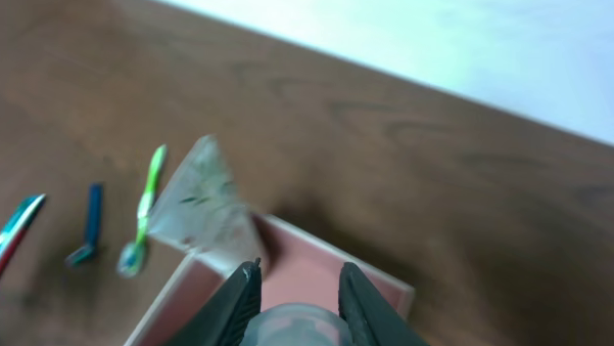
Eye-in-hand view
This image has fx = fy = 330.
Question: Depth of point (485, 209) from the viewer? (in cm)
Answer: 40.5 centimeters.

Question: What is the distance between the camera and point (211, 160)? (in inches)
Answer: 9.4 inches.

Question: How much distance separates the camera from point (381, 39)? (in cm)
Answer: 48.5 centimeters.

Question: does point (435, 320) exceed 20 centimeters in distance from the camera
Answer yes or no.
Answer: Yes.

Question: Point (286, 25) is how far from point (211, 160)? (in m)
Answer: 0.411 meters.

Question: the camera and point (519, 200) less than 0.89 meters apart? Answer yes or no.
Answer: Yes.

